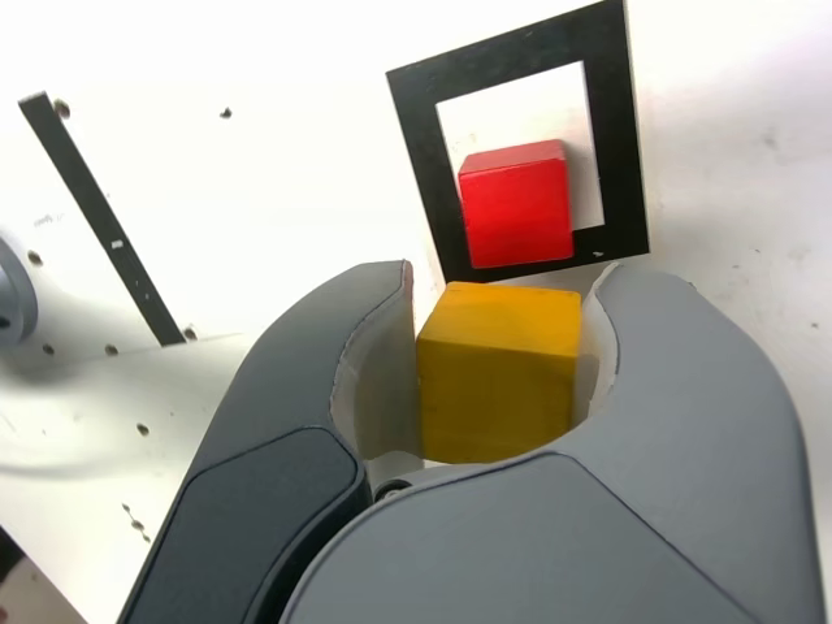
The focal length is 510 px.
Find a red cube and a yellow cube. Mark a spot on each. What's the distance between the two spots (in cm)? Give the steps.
Red cube: at (512, 187), depth ≈ 19.2 cm
Yellow cube: at (469, 390), depth ≈ 12.3 cm
Offset across the image ≈ 7.1 cm
Depth offset = 19.2 - 12.3 = 6.9 cm
Total distance = √(offset across the image² + depth offset²) = √(7.1² + 6.9²) = 9.9 cm
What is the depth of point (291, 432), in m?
0.075
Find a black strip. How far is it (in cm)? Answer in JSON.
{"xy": [35, 107], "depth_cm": 25.8}
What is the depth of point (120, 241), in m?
0.287
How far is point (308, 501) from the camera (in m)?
0.065
